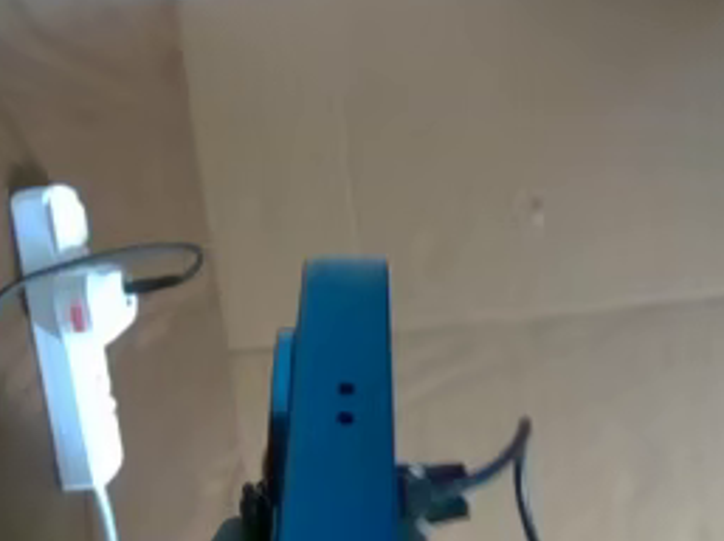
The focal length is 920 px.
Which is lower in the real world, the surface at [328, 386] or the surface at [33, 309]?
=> the surface at [33, 309]
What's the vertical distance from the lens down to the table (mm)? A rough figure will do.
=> 297 millimetres
